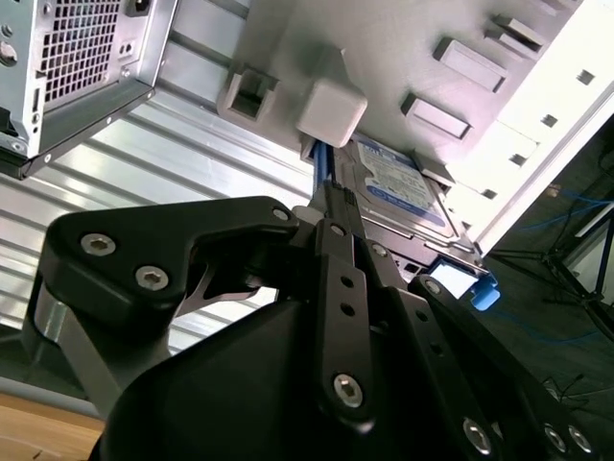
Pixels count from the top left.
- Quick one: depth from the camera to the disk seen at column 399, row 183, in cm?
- I'd say 26.6 cm.
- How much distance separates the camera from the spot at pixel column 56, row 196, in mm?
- The depth is 379 mm.
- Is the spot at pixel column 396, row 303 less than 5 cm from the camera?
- No
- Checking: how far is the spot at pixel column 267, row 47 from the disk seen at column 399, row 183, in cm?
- Looks like 15.0 cm.
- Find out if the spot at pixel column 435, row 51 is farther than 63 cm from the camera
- No
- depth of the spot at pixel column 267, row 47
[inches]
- It's roughly 11.7 in from the lens.
